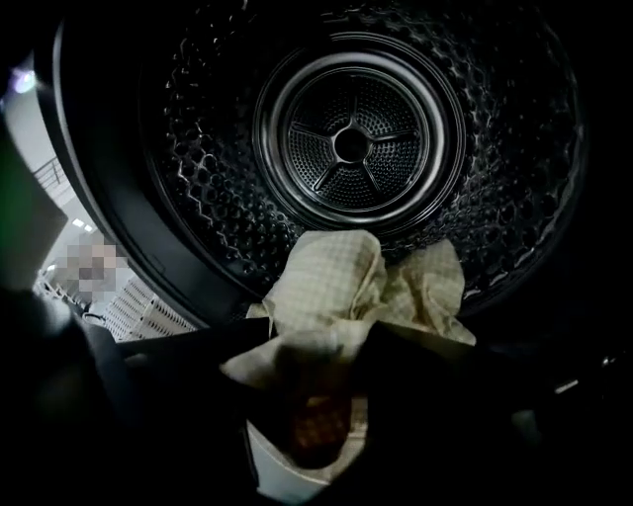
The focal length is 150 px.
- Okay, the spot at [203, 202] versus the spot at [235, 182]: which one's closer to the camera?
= spot at [203, 202]
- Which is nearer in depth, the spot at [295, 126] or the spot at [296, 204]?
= spot at [295, 126]
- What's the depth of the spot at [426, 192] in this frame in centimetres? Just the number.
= 32.7
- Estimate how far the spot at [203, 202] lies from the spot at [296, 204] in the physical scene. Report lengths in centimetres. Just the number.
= 26.0
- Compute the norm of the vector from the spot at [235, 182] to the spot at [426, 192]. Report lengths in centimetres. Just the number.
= 49.2
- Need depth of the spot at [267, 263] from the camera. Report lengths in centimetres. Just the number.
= 34.2
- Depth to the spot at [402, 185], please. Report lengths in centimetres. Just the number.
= 35.0
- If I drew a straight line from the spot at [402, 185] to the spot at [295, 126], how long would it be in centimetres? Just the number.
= 32.3
